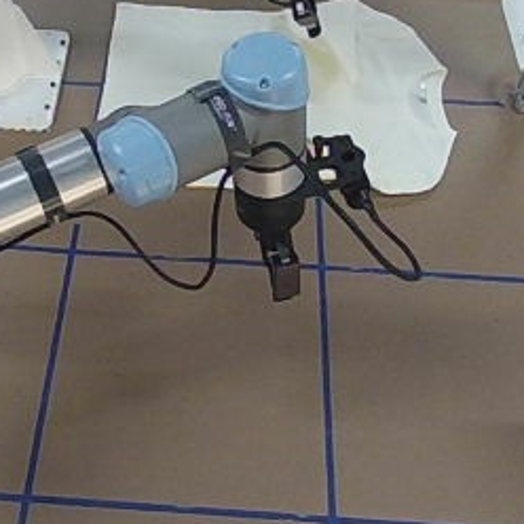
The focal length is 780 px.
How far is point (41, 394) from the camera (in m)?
1.11
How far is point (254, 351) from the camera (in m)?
1.15
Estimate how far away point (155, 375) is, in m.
1.13
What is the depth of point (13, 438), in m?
1.07
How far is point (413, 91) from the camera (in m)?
1.47
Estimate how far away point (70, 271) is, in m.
1.23
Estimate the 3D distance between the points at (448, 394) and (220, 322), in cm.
34.2
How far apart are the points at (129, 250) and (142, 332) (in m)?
0.16
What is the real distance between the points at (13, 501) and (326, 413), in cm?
44.2
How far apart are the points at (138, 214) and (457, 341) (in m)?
0.54
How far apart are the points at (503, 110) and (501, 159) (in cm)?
12.4
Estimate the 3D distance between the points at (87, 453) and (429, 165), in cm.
76.7
